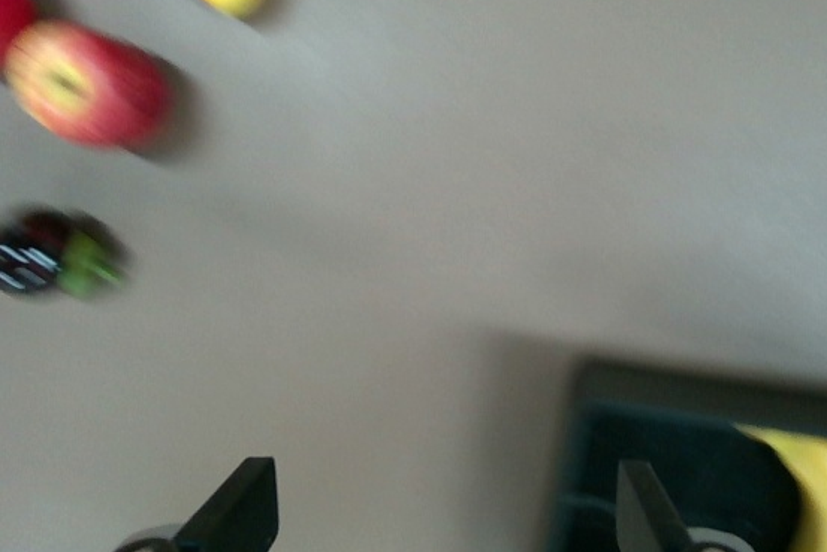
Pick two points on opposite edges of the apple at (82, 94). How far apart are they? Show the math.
Real size ≈ 6.4 cm
Opposite edges: (67, 137), (105, 35)
Apparent size = √((105 - 67)² + (137 - 35)²) = 109 px
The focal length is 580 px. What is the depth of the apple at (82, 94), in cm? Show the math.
Distance = focal length · real size / apparent size = 580 · 6.4 / 109 = 34.1 cm
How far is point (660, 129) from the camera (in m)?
0.377
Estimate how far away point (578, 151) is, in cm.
38.3
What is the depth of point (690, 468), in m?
0.419
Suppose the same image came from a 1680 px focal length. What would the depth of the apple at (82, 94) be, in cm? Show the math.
Distance = focal length · real size / apparent size = 1680 · 6.4 / 109 = 98.6 cm
